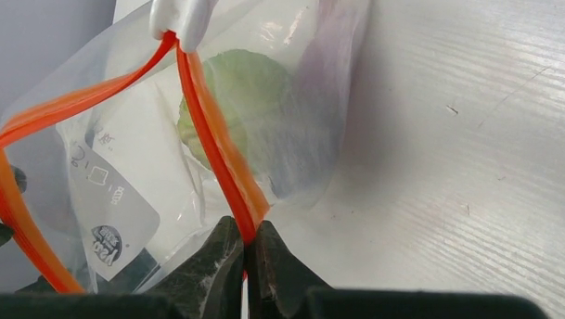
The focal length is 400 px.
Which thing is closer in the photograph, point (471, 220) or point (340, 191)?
point (471, 220)

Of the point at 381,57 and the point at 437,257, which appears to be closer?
the point at 437,257

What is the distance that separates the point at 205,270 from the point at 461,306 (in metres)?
0.065

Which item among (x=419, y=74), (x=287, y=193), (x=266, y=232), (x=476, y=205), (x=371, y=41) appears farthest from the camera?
(x=287, y=193)

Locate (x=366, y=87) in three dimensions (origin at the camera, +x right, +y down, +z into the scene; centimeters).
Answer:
(6.2, -5.3, 30.4)

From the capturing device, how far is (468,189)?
257 millimetres

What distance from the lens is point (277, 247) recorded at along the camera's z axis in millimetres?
107

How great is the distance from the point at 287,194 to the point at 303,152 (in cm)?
3.8

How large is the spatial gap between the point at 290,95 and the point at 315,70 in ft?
0.090

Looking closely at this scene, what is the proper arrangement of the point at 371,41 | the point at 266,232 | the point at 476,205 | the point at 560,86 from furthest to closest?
the point at 371,41 > the point at 476,205 > the point at 560,86 > the point at 266,232

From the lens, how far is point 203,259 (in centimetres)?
9.6

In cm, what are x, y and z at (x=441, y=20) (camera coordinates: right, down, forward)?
(10.1, -8.9, 26.8)

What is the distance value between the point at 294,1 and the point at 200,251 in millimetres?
283

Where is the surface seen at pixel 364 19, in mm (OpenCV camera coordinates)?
(59, -102, 302)

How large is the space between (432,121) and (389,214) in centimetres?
7.1

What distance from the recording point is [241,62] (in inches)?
12.20

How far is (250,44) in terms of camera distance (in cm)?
34.2

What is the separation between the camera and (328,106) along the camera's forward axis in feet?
1.019

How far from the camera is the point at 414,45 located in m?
0.280

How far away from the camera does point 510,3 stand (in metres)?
0.242

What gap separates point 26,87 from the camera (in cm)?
56.6

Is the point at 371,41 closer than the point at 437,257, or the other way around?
the point at 437,257

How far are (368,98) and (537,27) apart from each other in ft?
0.353
